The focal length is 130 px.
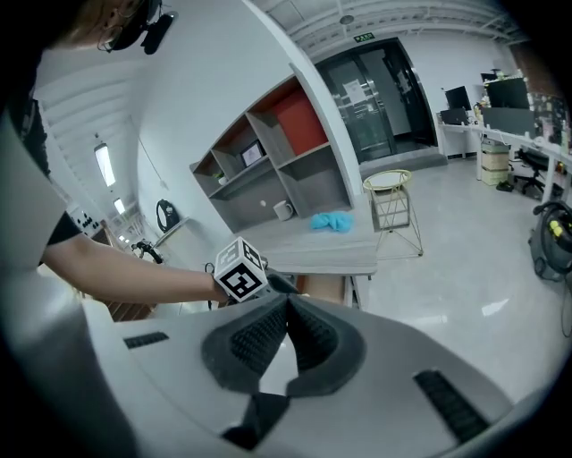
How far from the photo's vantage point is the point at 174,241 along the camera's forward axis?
1.143 m

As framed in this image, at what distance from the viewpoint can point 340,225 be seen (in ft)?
1.451

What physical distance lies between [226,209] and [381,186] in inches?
43.31

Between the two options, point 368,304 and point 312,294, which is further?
point 368,304

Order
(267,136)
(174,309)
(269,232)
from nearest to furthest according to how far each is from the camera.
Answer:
(267,136) → (269,232) → (174,309)

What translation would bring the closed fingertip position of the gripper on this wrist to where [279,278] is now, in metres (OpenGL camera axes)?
(-0.017, -0.072, -0.219)

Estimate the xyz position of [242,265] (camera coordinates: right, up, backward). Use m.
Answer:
(-0.066, -0.052, -0.183)

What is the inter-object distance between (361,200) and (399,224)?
1.038 meters

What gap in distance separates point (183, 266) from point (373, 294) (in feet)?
7.463

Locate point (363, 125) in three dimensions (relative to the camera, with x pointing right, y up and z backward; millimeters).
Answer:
(1575, 2179, -2208)

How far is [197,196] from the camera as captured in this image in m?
1.194

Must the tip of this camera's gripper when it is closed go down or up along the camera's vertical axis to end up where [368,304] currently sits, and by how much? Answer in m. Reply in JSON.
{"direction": "down", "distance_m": 0.488}

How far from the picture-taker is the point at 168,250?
1449mm

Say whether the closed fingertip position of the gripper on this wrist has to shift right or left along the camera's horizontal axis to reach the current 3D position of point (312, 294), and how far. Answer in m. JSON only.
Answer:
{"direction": "right", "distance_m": 0.095}

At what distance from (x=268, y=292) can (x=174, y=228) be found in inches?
54.96

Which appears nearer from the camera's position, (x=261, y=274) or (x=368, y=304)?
(x=261, y=274)

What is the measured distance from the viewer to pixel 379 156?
2.455m

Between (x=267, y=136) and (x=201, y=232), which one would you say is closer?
(x=267, y=136)

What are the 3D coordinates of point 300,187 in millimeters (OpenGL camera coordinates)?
(65, 221, -696)

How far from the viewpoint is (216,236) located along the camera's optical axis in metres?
1.530

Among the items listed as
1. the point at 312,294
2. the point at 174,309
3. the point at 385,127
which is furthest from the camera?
the point at 385,127

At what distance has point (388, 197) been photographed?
1120mm

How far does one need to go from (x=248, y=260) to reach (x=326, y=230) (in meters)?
0.366

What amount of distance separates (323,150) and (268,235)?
1.612ft

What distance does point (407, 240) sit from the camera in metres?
1.019

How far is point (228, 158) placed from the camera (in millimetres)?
707

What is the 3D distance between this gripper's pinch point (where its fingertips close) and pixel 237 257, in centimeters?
10.2
